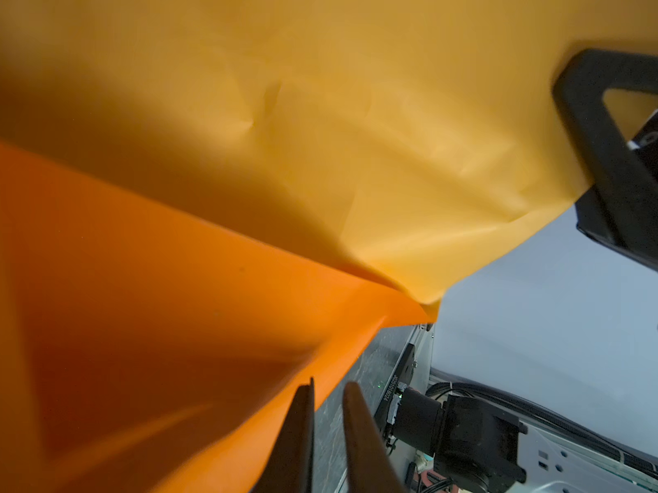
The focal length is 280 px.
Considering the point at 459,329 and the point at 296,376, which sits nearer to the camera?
the point at 296,376

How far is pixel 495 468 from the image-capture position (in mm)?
298

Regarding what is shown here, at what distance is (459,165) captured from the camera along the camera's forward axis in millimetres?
100

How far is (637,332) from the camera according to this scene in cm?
48.9

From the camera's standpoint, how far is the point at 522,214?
0.116 m

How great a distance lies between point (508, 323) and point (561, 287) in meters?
0.122

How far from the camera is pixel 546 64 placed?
9.6cm

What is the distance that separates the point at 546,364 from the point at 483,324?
0.131 m

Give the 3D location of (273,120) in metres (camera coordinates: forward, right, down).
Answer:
(0.077, -0.016, -0.033)

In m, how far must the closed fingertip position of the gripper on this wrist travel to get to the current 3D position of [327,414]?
0.156

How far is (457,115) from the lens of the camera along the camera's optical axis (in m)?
0.092

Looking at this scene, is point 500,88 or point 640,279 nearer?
point 500,88

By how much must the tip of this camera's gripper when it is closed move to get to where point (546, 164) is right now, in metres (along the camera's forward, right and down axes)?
(0.015, 0.088, -0.079)

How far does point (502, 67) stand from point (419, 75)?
32mm

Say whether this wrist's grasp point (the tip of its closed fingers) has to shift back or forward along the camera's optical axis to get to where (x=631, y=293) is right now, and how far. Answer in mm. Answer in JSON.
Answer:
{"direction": "forward", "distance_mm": 377}

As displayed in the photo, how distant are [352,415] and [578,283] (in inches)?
24.07

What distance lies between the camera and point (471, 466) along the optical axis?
1.021ft

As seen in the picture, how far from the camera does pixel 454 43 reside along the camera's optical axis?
3.26 inches

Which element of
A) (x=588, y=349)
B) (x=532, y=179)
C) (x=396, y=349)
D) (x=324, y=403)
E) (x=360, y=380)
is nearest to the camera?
(x=532, y=179)

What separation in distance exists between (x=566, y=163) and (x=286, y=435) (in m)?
0.134

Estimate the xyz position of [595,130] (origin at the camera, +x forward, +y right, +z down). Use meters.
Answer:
(0.099, 0.093, -0.038)

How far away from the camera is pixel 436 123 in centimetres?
9.1

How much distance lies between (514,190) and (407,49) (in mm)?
67

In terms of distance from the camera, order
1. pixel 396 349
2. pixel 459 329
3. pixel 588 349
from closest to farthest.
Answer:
pixel 396 349, pixel 588 349, pixel 459 329

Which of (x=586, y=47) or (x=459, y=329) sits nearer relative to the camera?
(x=586, y=47)

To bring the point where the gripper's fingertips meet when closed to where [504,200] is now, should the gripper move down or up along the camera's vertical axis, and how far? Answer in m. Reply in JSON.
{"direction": "up", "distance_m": 0.067}

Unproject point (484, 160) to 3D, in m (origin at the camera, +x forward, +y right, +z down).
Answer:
(0.101, 0.056, -0.029)
